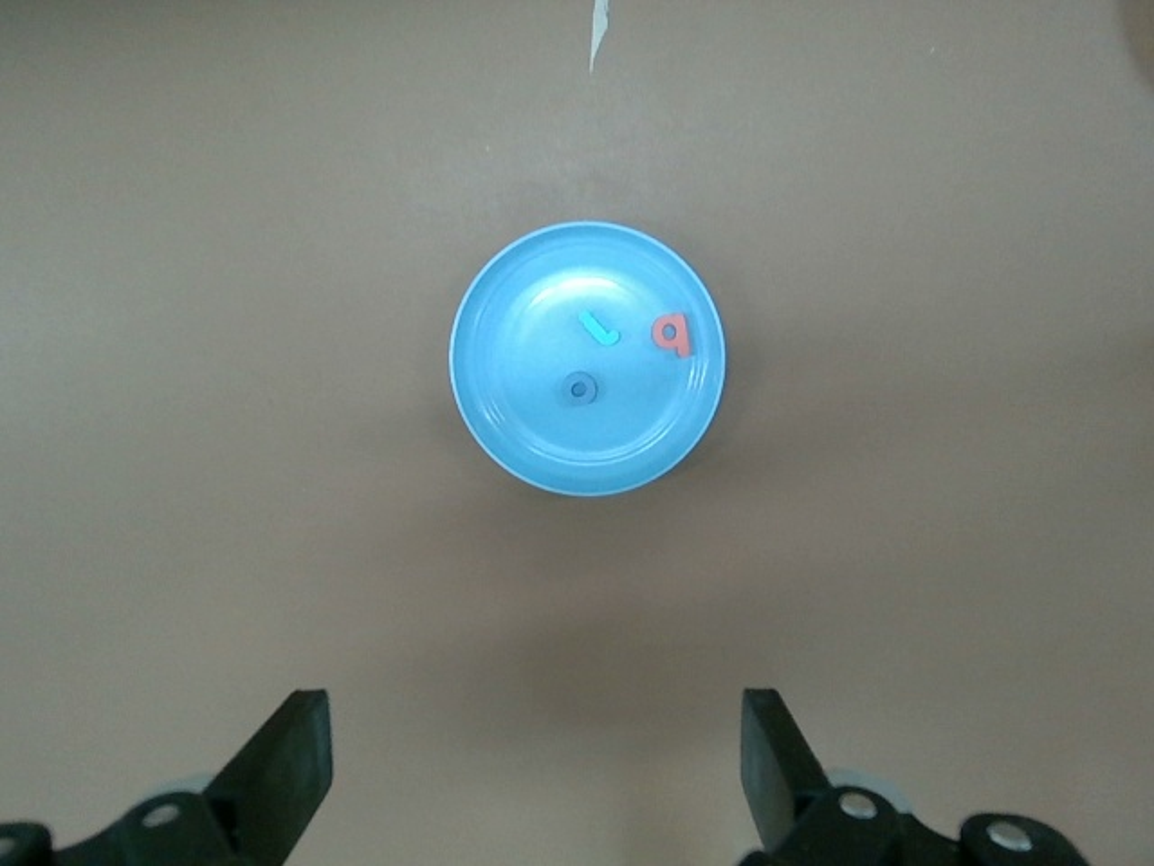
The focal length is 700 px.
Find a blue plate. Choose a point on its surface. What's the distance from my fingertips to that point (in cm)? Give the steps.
Where the fingertips would meet: pixel (538, 705), depth ≈ 16.4 cm
Blue plate: pixel (586, 350), depth ≈ 51.8 cm
Ahead = object depth - fingertip depth = 51.8 - 16.4 = 35.4 cm
Right of the fingertips ≈ 1.3 cm
Down from the fingertips ≈ -12.9 cm
Total distance = √(ahead² + right² + down²) = √(35.4² + 1.3² + (-12.9)²) = 37.7 cm
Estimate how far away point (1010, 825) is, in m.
0.096
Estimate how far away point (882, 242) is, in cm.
49.9
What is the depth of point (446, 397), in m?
0.535
